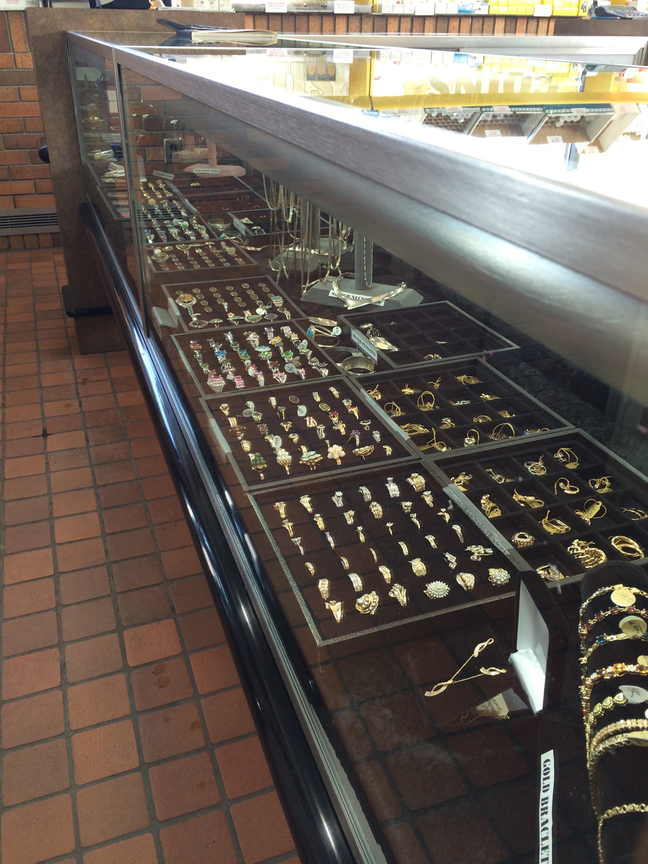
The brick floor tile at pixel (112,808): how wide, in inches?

Around 5.5 in.

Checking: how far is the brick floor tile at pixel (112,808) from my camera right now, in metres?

Around 1.850 m.

